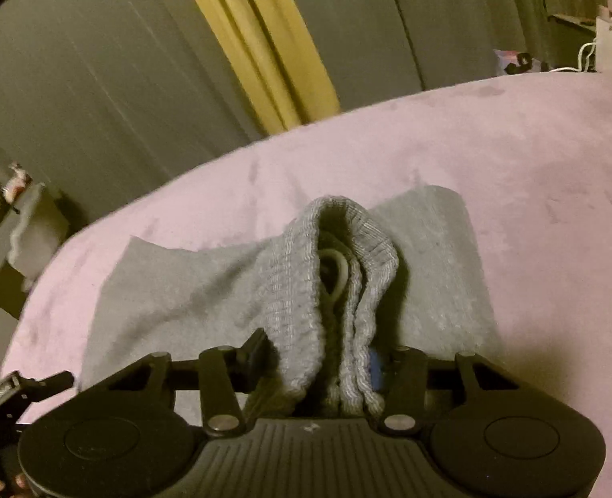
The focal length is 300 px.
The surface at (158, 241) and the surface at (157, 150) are 0.966 m apart.
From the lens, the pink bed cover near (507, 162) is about 0.234 m away.
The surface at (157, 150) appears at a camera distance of 1.143 m.
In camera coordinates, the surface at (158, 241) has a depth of 0.395 m.
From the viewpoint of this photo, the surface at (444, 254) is 0.167 m away.
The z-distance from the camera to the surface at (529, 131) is 0.246 m.
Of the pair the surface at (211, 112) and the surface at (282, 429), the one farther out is the surface at (211, 112).
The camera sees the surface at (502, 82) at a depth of 0.342 m.
